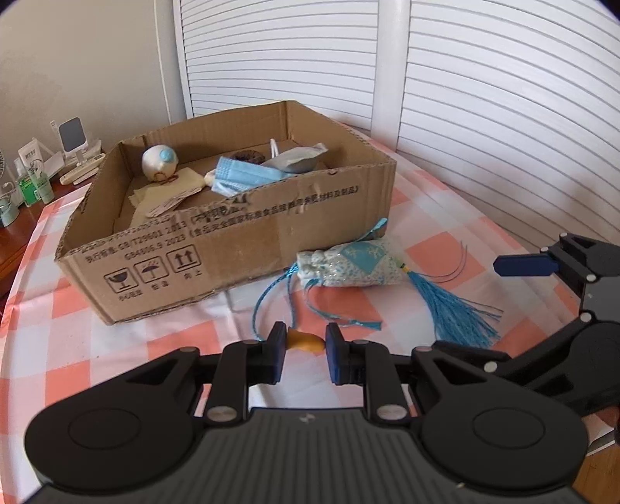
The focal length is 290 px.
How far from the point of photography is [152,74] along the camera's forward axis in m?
0.72

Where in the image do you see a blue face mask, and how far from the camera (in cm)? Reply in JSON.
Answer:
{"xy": [240, 175], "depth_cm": 21.4}

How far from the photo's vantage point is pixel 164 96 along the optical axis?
2.613 ft

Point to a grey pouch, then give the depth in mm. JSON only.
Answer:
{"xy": [298, 159], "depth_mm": 217}

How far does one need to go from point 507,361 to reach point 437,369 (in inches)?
2.83

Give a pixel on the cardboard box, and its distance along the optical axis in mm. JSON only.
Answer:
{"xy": [233, 248], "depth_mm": 189}

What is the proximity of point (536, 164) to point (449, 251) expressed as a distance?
0.727 ft

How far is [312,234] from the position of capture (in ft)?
0.69

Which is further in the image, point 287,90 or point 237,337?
point 287,90

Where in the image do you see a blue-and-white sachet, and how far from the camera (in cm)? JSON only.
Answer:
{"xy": [349, 268], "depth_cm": 20.1}

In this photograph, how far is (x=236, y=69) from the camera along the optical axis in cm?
61.1

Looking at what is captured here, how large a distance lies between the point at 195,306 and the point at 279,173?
4.81 inches

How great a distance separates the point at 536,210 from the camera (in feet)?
1.02

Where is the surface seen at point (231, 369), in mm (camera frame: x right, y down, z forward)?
(-22, 33, 80)

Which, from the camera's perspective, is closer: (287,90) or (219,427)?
(219,427)

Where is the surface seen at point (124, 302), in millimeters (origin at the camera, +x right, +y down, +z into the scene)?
(-131, 31, 178)

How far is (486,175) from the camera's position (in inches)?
13.64

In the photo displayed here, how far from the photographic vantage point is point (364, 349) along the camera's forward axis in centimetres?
9.7

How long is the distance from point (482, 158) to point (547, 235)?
153 mm

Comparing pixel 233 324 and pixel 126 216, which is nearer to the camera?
pixel 233 324

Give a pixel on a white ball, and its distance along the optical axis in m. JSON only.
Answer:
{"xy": [159, 159], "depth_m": 0.289}

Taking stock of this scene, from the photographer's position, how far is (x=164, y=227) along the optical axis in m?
0.16
